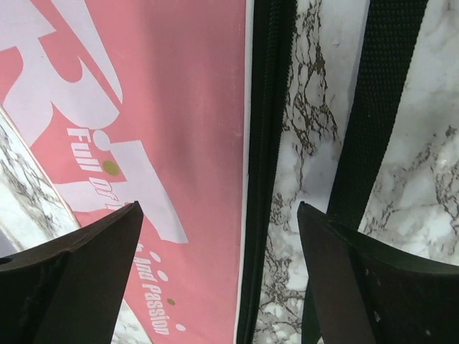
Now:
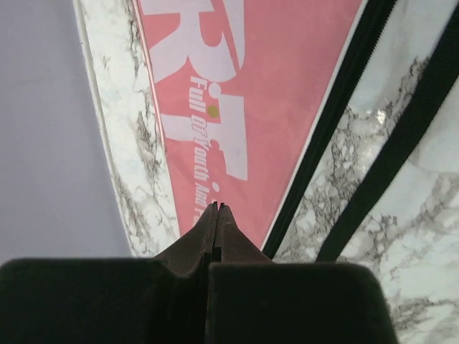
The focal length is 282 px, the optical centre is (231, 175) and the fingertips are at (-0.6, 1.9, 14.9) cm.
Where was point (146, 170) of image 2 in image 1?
[42, 229]
